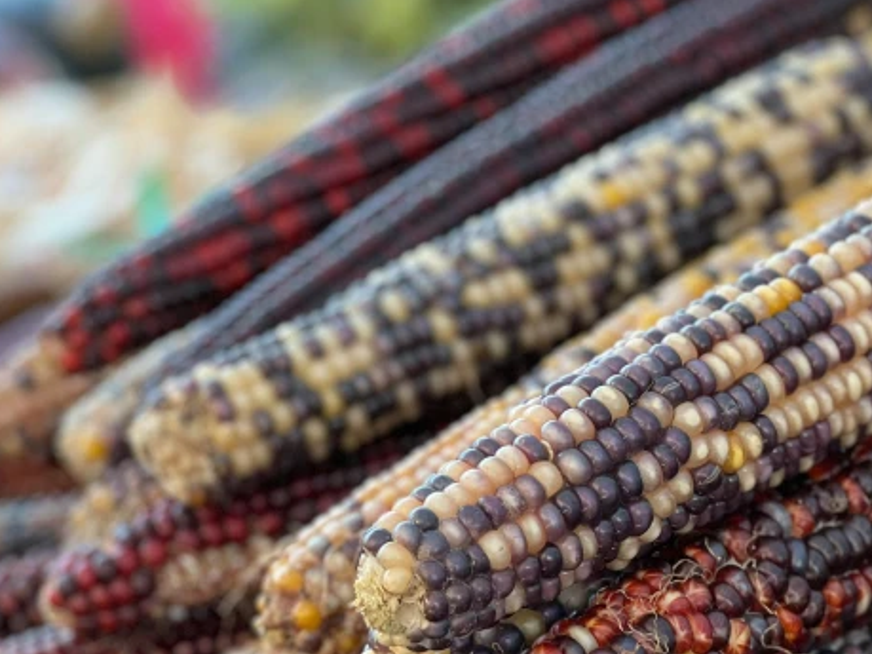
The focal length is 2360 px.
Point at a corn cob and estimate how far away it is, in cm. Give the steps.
Position in the image: (529, 251)
Endpoints: (152, 468), (865, 57)
Apparent size = sqrt((865 - 152)**2 + (468 - 57)**2) = 823 px
Real size ~ 17.0 cm
Depth = focal length * real size / apparent size = 2360 * 17.0 / 823 = 48.7 cm
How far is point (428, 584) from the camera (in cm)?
36.6
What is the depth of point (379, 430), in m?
0.479
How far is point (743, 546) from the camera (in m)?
0.394
